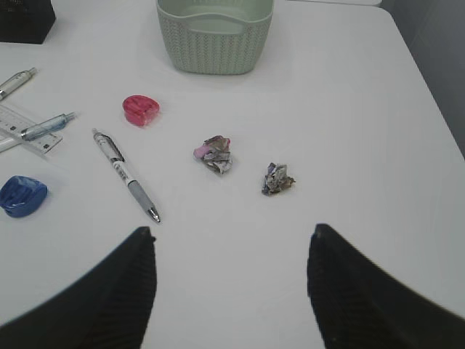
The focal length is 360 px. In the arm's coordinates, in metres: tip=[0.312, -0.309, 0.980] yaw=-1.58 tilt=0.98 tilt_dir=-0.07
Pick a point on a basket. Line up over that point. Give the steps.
Basket: at (216, 47)
Where the gripper would land: (206, 325)
Gap right in the image ~ 0.005 m
Gap up in the image ~ 0.324 m
Image right, in the arm's axes = (cos(yaw), sin(yaw)) = (cos(-1.58), sin(-1.58)) = (-0.009, -1.000)
Image up, in the arm's axes = (-sin(yaw), cos(yaw)) = (1.000, -0.009)
Move = gap right * image right + gap up * image up = 0.005 * (-0.009, -1.000) + 0.324 * (1.000, -0.009) = (0.324, -0.008) m
Target = tip + move = (0.312, -0.309) + (0.324, -0.008) = (0.636, -0.317) m
Distance to move = sqrt(0.324**2 + (-0.008)**2) = 0.324 m
Lined up before the move (within 0.02 m)? 0.324 >= 0.02, so no
